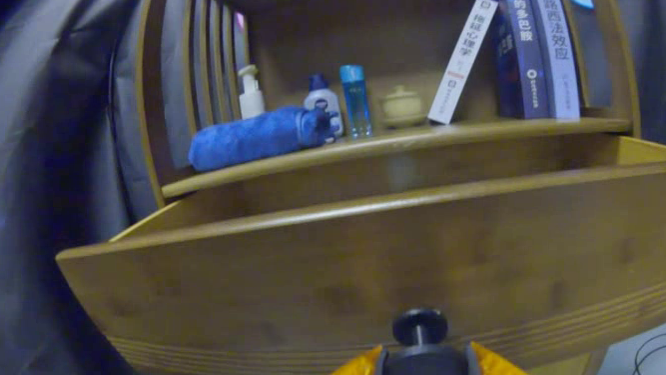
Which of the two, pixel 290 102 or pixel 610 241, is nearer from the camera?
pixel 610 241

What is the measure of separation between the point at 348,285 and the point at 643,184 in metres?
0.156

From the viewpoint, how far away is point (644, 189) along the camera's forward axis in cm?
10.5

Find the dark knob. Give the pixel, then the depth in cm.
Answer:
(420, 327), 13.5 cm

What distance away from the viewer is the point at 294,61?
0.636 meters

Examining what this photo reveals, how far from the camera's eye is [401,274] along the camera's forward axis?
13.8 cm

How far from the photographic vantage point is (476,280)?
132 millimetres

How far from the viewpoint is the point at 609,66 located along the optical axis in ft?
0.833

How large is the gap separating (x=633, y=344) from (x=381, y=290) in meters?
1.033

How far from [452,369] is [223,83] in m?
0.561

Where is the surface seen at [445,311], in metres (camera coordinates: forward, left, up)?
(0.138, -0.052, -0.068)

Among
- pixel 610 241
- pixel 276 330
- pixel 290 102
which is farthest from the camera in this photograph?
pixel 290 102

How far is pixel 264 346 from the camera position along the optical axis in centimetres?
16.4

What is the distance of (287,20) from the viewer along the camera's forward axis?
620mm

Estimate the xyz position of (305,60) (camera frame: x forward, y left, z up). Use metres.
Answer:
(0.633, 0.074, 0.298)

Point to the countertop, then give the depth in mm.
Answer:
[399,145], 290 mm

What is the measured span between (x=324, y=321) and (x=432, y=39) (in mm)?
633

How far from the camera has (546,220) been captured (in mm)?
119

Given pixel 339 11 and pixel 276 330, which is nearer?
pixel 276 330
